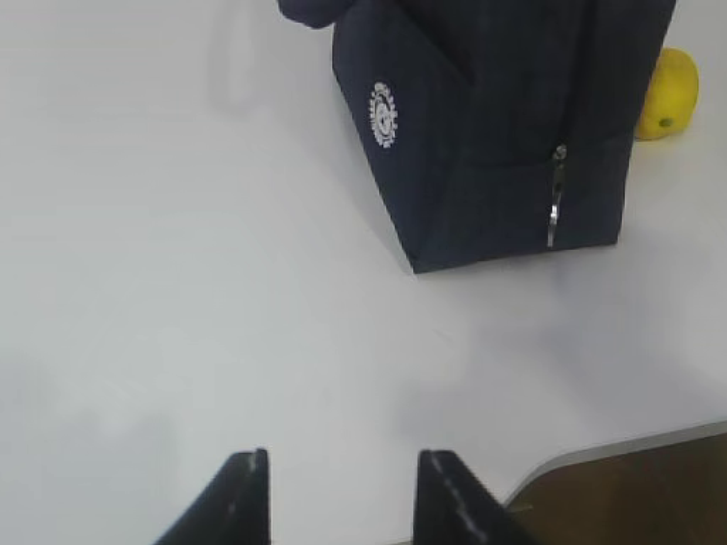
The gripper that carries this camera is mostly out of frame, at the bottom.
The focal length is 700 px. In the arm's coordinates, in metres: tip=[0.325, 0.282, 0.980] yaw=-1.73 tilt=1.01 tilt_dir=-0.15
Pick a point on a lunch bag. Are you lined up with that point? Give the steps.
Lunch bag: pixel (500, 128)
Spot straight below the gripper: below the image
Error right in the image: about 0.074 m
Error up in the image: about 0.223 m
Image right, in the arm's axes = (cos(yaw), sin(yaw)) = (cos(-1.73), sin(-1.73)) = (-0.159, -0.987)
Image up, in the arm's axes = (-sin(yaw), cos(yaw)) = (0.987, -0.159)
Move = error right * image right + error up * image up = 0.074 * (-0.159, -0.987) + 0.223 * (0.987, -0.159) = (0.208, -0.108) m
Goal = tip + move = (0.325, 0.282) + (0.208, -0.108) = (0.533, 0.174) m
Length of the move = sqrt(0.208^2 + (-0.108)^2) = 0.234 m
Lined up (within 0.02 m)? 0.234 >= 0.02, so no
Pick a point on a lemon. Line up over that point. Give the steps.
Lemon: pixel (669, 95)
Spot straight below the gripper: below the image
Error right in the image: about 0.210 m
Error up in the image: about 0.344 m
Image right, in the arm's axes = (cos(yaw), sin(yaw)) = (cos(-1.73), sin(-1.73)) = (-0.159, -0.987)
Image up, in the arm's axes = (-sin(yaw), cos(yaw)) = (0.987, -0.159)
Move = error right * image right + error up * image up = 0.210 * (-0.159, -0.987) + 0.344 * (0.987, -0.159) = (0.306, -0.262) m
Goal = tip + move = (0.325, 0.282) + (0.306, -0.262) = (0.631, 0.020) m
Length of the move = sqrt(0.306^2 + (-0.262)^2) = 0.403 m
Lined up before moving (within 0.02 m)? 0.403 >= 0.02, so no
